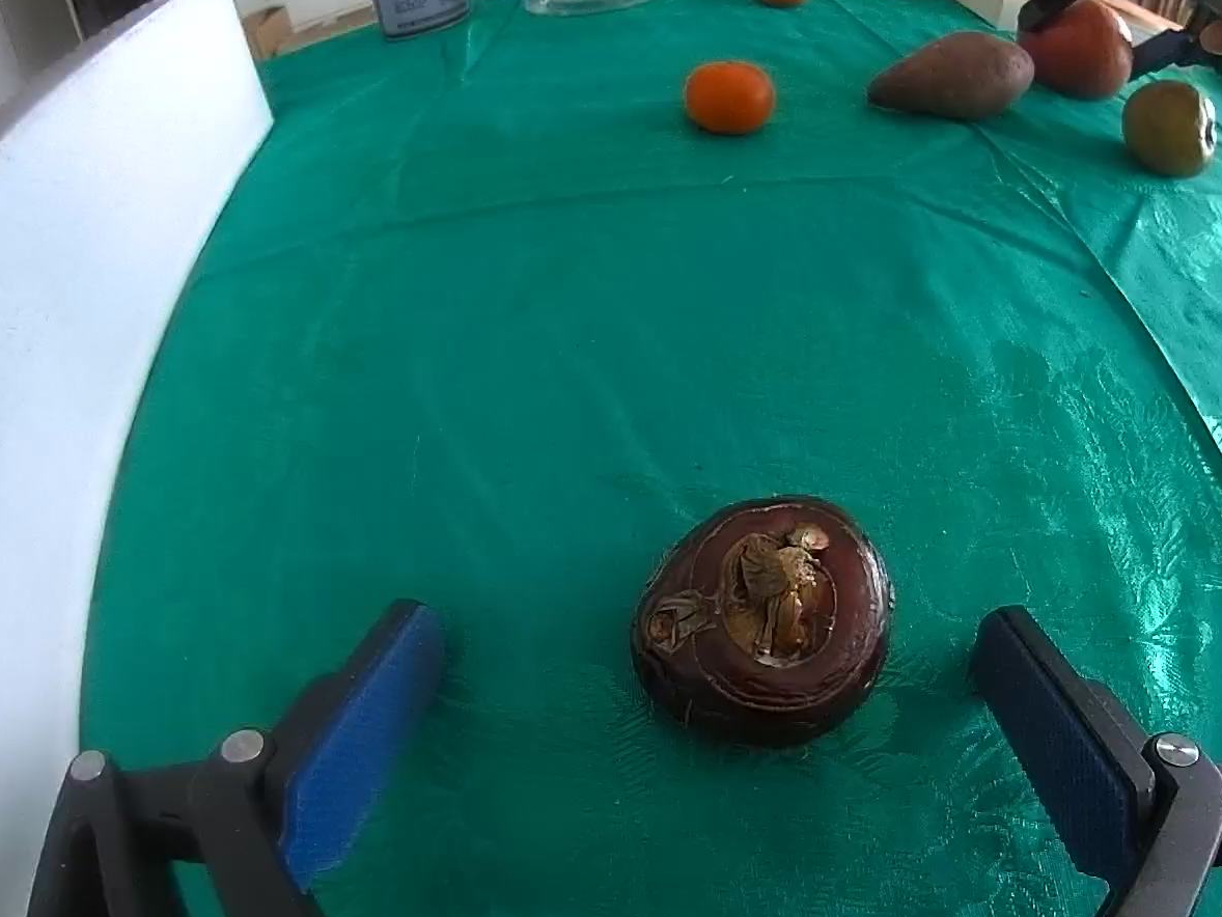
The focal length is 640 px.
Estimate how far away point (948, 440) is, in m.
0.138
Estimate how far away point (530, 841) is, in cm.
8.9
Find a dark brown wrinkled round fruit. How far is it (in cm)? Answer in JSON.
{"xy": [761, 624], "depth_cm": 9.2}
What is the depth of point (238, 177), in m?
0.223
